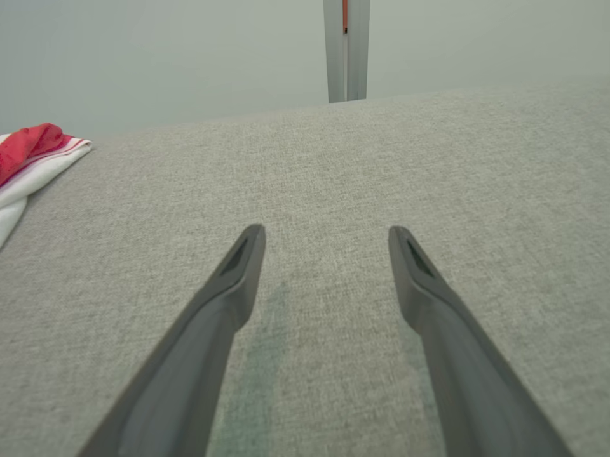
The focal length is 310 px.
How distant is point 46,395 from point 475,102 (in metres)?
0.312

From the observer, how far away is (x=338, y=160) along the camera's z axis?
0.612ft

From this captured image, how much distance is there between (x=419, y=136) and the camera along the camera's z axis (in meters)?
0.202

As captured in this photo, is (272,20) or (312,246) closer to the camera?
(312,246)

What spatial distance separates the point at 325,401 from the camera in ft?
0.299

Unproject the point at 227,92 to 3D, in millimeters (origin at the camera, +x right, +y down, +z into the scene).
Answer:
(-137, -243, 548)

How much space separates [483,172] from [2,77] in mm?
684

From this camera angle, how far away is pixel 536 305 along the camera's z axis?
4.13 inches

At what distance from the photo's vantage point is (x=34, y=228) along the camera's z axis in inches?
6.61

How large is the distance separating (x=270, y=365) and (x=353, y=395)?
2.7 cm

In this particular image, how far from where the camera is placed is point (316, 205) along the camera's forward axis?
156 millimetres

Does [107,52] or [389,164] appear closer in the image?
[389,164]

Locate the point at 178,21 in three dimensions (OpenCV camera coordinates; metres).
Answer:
(-0.195, -0.319, 0.467)

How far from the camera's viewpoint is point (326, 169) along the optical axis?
18.0 centimetres

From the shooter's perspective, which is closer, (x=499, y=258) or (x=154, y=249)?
(x=499, y=258)

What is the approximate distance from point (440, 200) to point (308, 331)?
0.302 ft

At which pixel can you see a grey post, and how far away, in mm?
[346,50], 538 mm

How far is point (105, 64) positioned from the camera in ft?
1.604
